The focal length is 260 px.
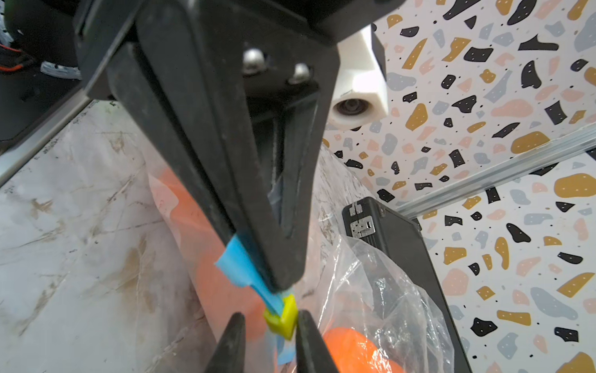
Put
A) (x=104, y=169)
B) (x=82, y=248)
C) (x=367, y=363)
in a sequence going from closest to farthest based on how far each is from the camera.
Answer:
(x=82, y=248) → (x=104, y=169) → (x=367, y=363)

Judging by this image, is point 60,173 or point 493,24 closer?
point 60,173

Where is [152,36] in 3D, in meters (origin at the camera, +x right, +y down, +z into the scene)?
(-0.037, -0.035, 0.062)

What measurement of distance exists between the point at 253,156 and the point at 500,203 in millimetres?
774

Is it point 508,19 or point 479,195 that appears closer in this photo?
point 508,19

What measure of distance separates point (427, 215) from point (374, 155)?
0.786 ft

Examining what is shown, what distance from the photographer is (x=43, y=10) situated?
0.541 ft

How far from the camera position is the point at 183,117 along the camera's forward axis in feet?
0.229

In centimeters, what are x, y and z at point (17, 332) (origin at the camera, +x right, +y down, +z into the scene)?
(-16.6, 8.0, 14.2)

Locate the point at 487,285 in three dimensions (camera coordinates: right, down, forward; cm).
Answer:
(39.9, 19.4, 61.7)

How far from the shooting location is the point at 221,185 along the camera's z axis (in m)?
0.076

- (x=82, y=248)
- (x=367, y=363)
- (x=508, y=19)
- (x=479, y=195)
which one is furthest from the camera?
(x=479, y=195)

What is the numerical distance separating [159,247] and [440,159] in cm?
67.2

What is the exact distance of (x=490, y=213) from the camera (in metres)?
0.677

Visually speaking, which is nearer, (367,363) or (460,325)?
(367,363)

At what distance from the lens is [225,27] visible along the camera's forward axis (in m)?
0.060

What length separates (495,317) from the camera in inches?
22.96

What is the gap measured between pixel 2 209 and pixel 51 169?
39 mm

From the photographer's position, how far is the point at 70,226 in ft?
0.589

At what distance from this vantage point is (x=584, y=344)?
493 millimetres

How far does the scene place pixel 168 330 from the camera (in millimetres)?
205

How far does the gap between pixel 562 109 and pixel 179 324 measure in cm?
77.4

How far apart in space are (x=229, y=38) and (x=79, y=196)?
20.6 centimetres
